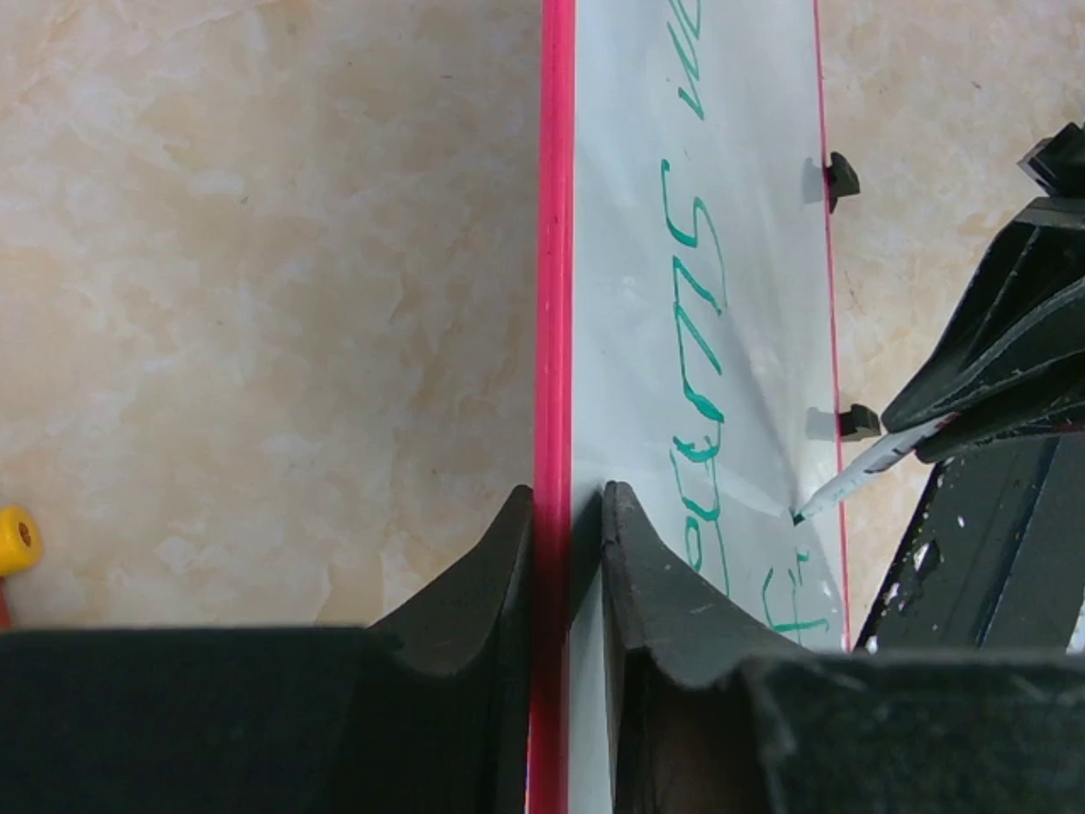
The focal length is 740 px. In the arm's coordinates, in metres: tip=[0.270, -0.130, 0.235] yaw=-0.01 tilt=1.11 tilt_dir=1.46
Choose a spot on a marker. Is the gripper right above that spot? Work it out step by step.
Marker: pixel (895, 445)
Going straight down, the gripper lands at: (572, 502)
Offset right in the picture ≈ 0.132 m
Offset up in the picture ≈ 0.030 m
Picture right, in the arm's axes = (cos(yaw), sin(yaw)) = (cos(-0.01), sin(-0.01)) = (1.000, -0.010)
Picture up, in the arm's axes = (-sin(yaw), cos(yaw)) = (0.010, 1.000)
Move = offset right × picture right + offset up × picture up = 0.132 × (1.000, -0.010) + 0.030 × (0.010, 1.000) = (0.132, 0.029) m
Target = tip + move = (0.270, -0.130) + (0.132, 0.029) = (0.402, -0.101) m
Distance to move = √(0.132² + 0.029²) = 0.135 m
Lined up (within 0.02 m)? 0.135 ≥ 0.02, so no
